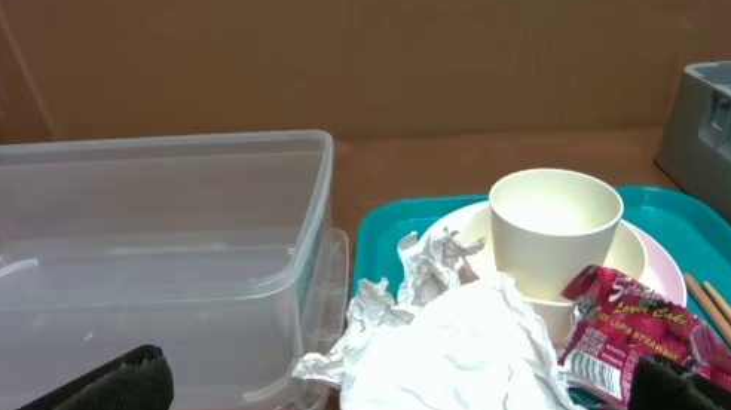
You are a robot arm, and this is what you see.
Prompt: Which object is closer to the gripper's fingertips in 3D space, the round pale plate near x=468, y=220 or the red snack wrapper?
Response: the red snack wrapper

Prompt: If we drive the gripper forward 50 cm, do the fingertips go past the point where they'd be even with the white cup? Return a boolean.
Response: true

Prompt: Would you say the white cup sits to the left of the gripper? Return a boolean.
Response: false

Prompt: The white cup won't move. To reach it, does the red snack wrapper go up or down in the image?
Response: up

